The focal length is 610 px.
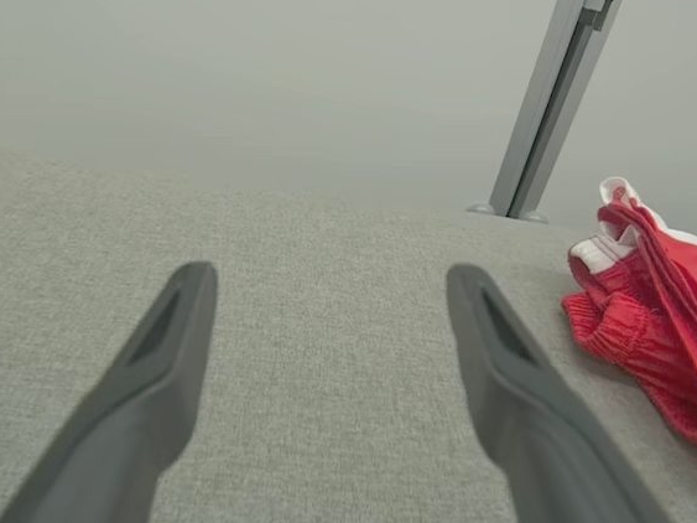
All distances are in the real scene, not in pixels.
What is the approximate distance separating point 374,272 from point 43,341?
170 mm

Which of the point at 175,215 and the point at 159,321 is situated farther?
the point at 175,215

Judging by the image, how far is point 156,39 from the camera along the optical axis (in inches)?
25.81

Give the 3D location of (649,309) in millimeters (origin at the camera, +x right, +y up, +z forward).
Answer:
(138, -22, 277)

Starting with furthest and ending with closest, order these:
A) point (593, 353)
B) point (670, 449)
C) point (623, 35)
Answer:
1. point (623, 35)
2. point (593, 353)
3. point (670, 449)

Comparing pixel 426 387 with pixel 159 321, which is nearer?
pixel 159 321

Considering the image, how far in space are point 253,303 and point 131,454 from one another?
8.99 inches

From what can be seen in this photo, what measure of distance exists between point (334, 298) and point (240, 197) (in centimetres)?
13.5

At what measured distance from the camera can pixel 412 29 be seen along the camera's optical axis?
651 millimetres

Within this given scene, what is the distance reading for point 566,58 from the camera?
0.686m

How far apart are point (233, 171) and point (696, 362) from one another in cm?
58.6

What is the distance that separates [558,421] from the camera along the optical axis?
0.240ft

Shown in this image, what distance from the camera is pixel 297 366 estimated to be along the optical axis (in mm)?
267

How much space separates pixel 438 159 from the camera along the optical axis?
73.1cm

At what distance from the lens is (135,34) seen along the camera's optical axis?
25.70 inches

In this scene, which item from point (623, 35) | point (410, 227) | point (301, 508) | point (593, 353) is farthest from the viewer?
point (623, 35)

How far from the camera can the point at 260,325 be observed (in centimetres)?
28.5

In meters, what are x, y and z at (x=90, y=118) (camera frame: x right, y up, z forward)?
(-0.301, 0.167, 0.704)

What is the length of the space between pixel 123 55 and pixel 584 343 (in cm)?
58.8

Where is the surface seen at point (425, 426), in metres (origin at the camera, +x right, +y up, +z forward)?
(0.031, -0.067, 0.249)

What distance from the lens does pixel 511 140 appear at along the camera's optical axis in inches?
28.40

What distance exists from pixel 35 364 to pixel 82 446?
0.202 meters

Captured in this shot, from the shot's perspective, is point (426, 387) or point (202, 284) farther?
point (426, 387)
